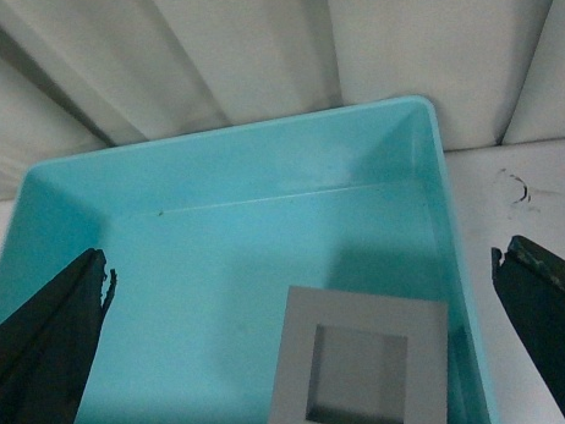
The range from the camera to the square-recess block at pixel (362,361) is 10.7 inches.
In the wrist camera image, pointing straight at the square-recess block at pixel (362,361) requires the gripper to move down.
Centering the tool tip on the square-recess block at pixel (362,361) calls for a sideways translation of 2.3 inches right.
